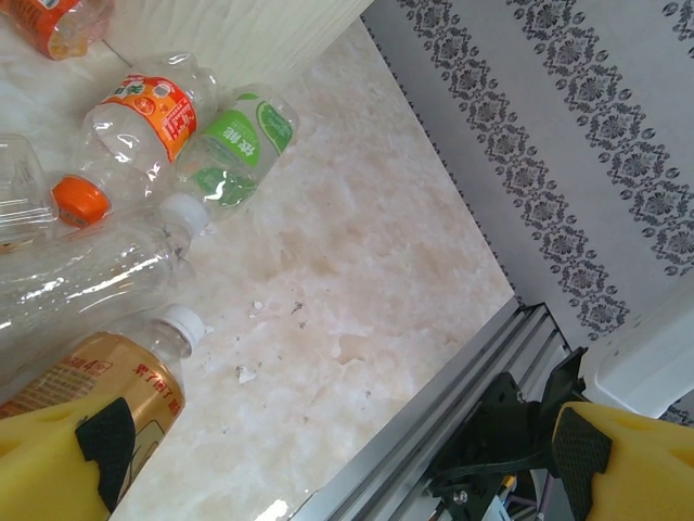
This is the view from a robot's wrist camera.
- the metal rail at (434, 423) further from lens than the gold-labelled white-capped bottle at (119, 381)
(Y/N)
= Y
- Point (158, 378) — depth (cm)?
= 21.1
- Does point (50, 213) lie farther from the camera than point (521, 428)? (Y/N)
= N
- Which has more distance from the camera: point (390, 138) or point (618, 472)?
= point (390, 138)
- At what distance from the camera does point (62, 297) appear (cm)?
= 21.3
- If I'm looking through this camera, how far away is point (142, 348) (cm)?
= 21.4
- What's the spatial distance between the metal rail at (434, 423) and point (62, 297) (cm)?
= 34.1
